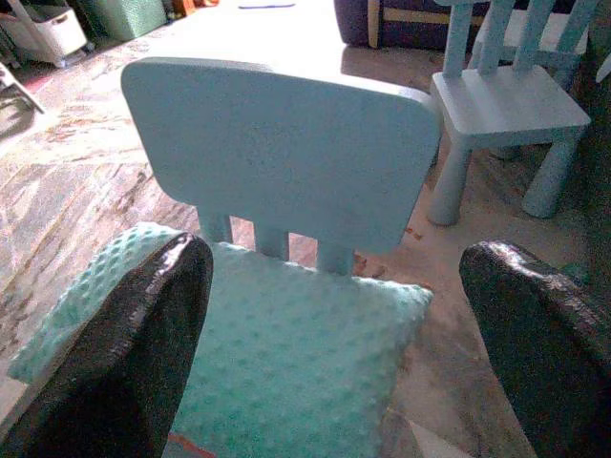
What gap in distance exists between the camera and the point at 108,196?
4.418 ft

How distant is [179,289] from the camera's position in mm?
77

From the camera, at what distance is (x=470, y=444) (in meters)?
0.750

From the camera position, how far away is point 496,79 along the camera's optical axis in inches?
40.80

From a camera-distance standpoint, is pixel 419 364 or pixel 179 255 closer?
pixel 179 255

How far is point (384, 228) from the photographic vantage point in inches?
16.73

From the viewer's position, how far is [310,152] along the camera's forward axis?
40.5 centimetres

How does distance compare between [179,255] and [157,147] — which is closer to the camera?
[179,255]

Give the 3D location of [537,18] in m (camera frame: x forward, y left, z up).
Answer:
(0.980, -0.585, 0.524)

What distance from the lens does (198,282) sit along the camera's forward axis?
0.089 metres

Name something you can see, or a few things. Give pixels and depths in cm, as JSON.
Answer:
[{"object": "pillow", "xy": [285, 354], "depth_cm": 38.5}]

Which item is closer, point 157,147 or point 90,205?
point 157,147

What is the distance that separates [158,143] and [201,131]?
7.7 cm

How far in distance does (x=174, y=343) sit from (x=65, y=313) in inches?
18.55

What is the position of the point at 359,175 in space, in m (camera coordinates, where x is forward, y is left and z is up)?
(0.397, -0.054, 0.052)

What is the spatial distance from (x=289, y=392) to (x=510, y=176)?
3.677 feet

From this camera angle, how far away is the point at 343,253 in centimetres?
47.0

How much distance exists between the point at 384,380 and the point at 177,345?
0.333m
